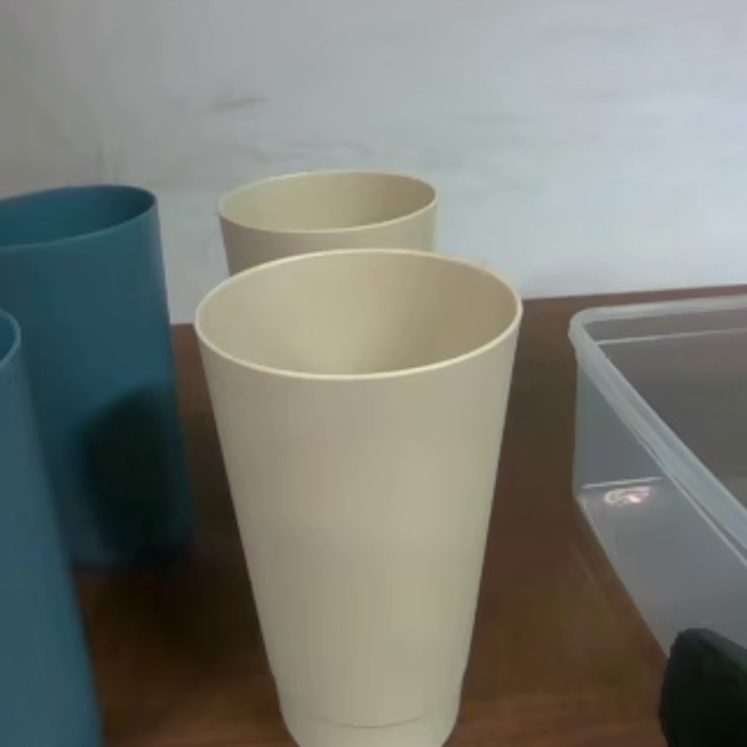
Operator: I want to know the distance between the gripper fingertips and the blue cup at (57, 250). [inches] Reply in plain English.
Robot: The gap between the jaw tips and the blue cup at (57, 250) is about 9.0 inches.
